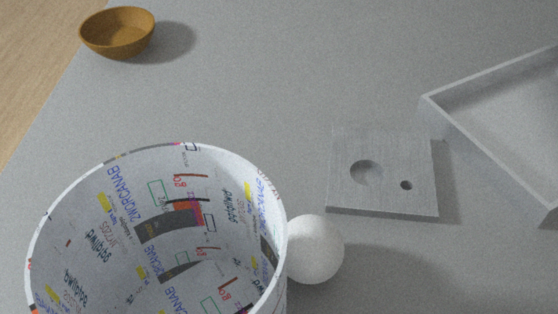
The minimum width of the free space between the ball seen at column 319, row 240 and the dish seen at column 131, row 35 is 23.6 centimetres.
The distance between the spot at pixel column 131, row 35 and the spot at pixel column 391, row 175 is 28.6 centimetres.
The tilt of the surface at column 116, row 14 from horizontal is 68°.
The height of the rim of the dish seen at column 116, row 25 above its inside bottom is 1.7 centimetres.
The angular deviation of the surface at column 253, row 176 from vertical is 2°.
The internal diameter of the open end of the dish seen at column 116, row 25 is 6.6 centimetres.
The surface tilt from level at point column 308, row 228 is 7°.
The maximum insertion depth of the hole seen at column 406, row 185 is 0.6 centimetres.
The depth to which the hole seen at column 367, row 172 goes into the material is 0.6 centimetres.
